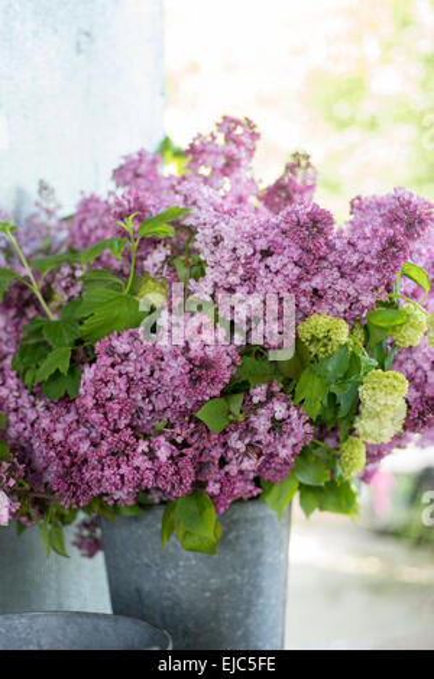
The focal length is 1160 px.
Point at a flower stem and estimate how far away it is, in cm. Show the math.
Position in the image: (31, 277)
Edge pixels: (9, 232), (51, 319)
Span in the image = sqrt((51 - 9)^2 + (319 - 232)^2) = 97 px
True span ≈ 10.7 cm
Depth = focal length * true span / span in the image = 1160 * 10.7 / 97 = 128.0 cm
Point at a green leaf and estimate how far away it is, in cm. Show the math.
Position in the image: (113, 317)
Edge pixels: (81, 333), (138, 304)
Span in the image = sqrt((138 - 81)^2 + (333 - 304)^2) = 64 px
True span ≈ 6.5 cm
Depth = focal length * true span / span in the image = 1160 * 6.5 / 64 = 117.8 cm
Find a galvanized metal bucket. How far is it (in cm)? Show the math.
Position in the image: (204, 579)
Edge pixels: (107, 566), (285, 589)
Span in the image = sqrt((285 - 107)^2 + (589 - 566)^2) = 179 px
True span ≈ 19.6 cm
Depth = focal length * true span / span in the image = 1160 * 19.6 / 179 = 127.0 cm
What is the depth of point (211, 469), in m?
1.164
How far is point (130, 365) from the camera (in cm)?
114.1
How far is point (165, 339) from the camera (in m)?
1.144
